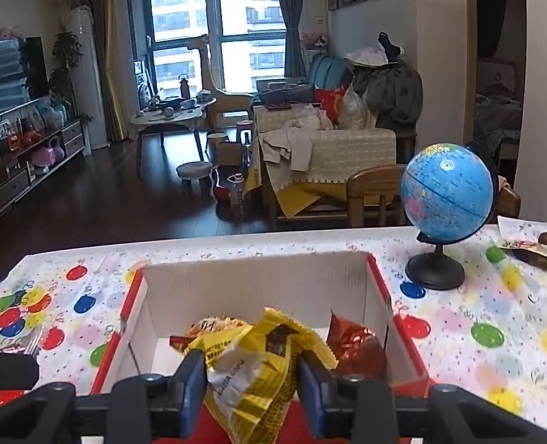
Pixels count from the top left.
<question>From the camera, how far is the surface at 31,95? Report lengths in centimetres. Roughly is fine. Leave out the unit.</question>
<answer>353</answer>
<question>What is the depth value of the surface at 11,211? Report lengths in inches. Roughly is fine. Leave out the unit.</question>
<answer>116</answer>
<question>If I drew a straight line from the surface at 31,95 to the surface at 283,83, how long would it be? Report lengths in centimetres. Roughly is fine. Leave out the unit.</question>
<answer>257</answer>
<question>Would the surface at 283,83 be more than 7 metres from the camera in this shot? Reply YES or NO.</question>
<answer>NO.</answer>
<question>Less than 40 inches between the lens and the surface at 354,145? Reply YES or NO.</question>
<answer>NO.</answer>
